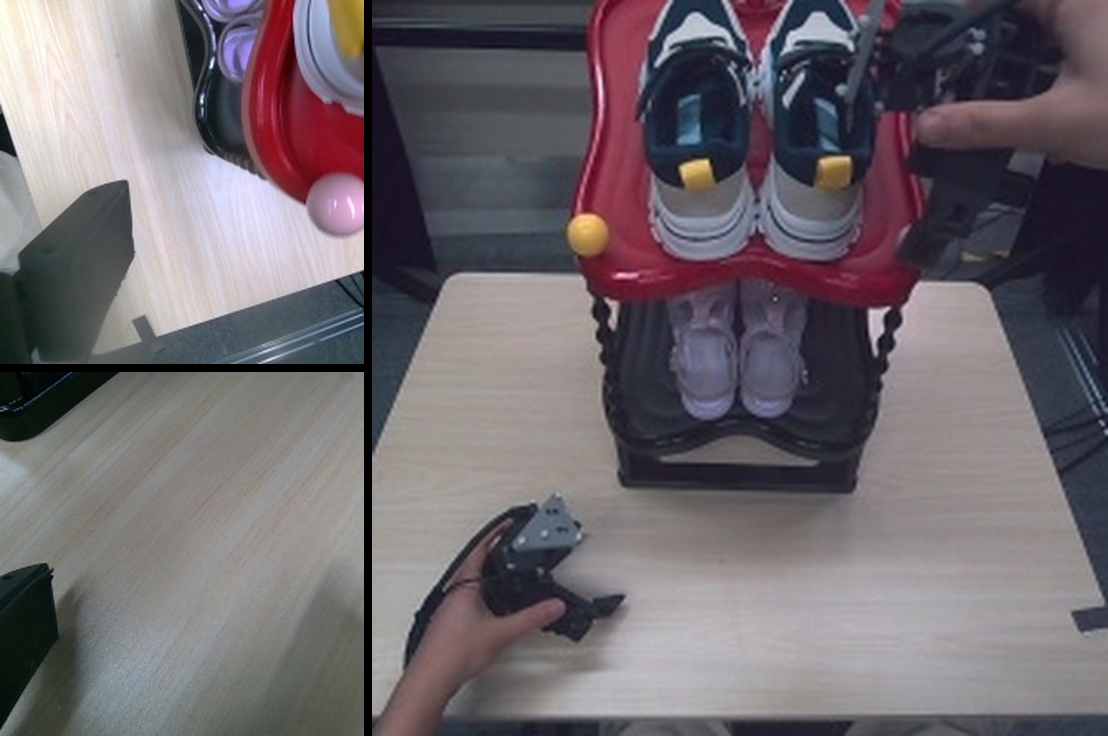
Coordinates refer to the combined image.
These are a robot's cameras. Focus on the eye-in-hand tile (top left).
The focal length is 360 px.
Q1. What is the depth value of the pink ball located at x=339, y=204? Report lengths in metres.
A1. 0.157

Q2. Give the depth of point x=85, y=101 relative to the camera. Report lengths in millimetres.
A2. 477

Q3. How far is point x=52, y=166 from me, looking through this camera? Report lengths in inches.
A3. 19.2

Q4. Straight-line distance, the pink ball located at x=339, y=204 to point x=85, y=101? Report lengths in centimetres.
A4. 39.0

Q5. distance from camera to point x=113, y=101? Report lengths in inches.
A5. 18.8

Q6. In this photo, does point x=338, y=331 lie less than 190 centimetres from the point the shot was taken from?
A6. Yes.

